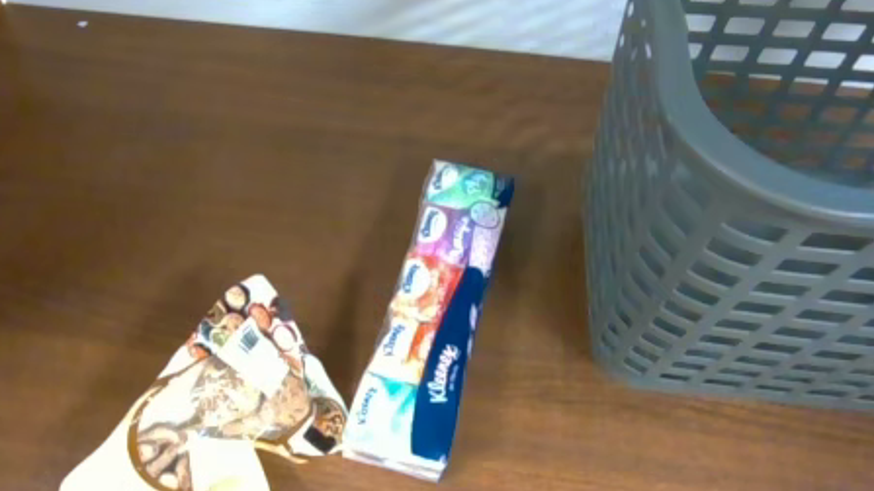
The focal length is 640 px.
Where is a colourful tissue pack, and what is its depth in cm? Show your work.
Location: (405, 403)
Edges: (390, 307), (473, 329)
Apparent size = sqrt((473 - 390)**2 + (329 - 307)**2) = 86 px
Physical size ~ 6.4 cm
Depth = focal length * physical size / apparent size = 640 * 6.4 / 86 = 47.6 cm
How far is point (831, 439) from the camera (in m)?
0.488
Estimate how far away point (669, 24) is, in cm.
29.4
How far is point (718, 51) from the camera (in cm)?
50.1
